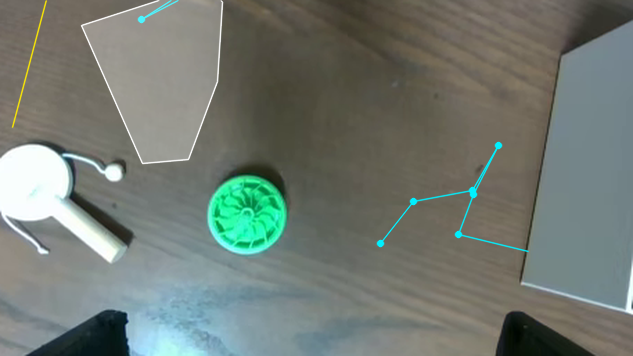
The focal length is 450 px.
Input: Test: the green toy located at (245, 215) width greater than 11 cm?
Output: nope
